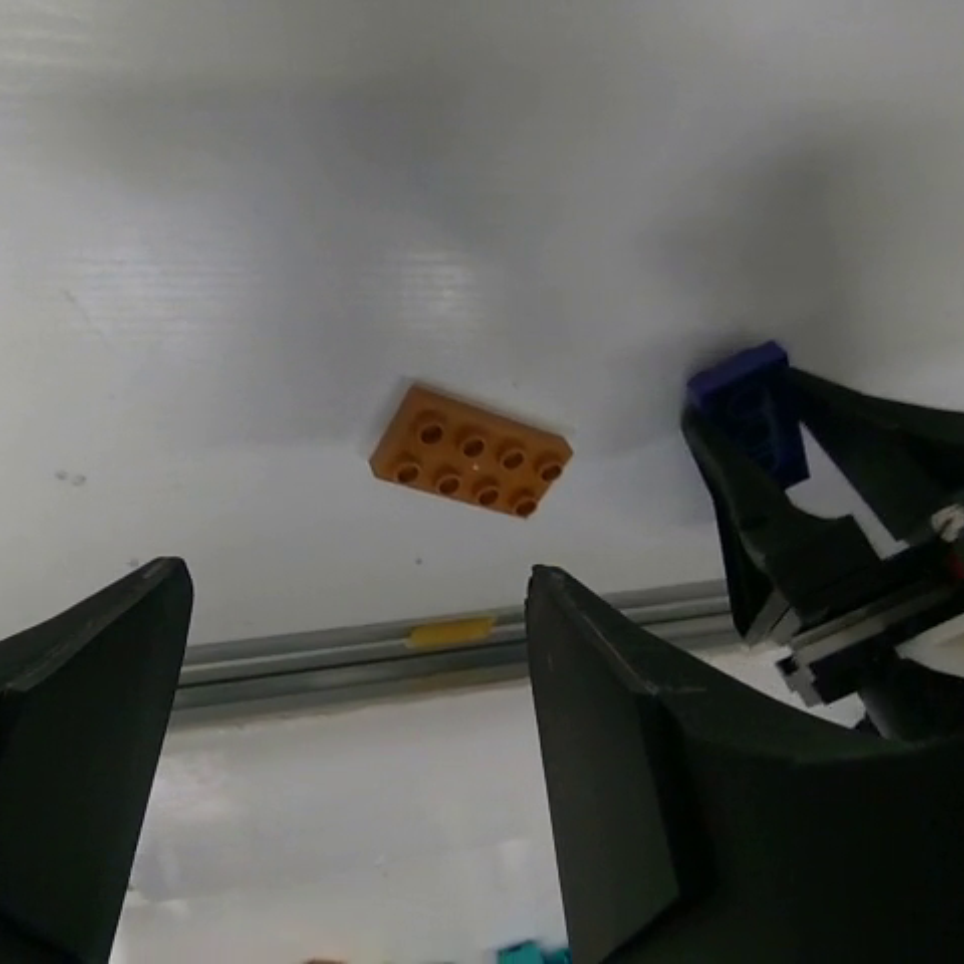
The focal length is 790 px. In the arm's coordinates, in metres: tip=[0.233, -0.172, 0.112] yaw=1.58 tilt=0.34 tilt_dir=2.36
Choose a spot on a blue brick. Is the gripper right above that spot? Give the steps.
Blue brick: at (744, 392)
Spot straight below the gripper: (274, 340)
Error right in the image ≈ 0.153 m
Error up in the image ≈ -0.028 m
Image right, in the arm's axes = (cos(yaw), sin(yaw)) = (cos(1.58), sin(1.58)) = (-0.009, 1.000)
Image up, in the arm's axes = (-sin(yaw), cos(yaw)) = (-1.000, -0.009)
Move = error right · image right + error up · image up = 0.153 · (-0.009, 1.000) + (-0.028) · (-1.000, -0.009) = (0.027, 0.153) m
Goal = tip + move = (0.233, -0.172) + (0.027, 0.153) = (0.260, -0.019) m
Length of the move = √(0.027² + 0.153²) = 0.155 m
Lined up (within 0.02 m)? 0.155 ≥ 0.02, so no
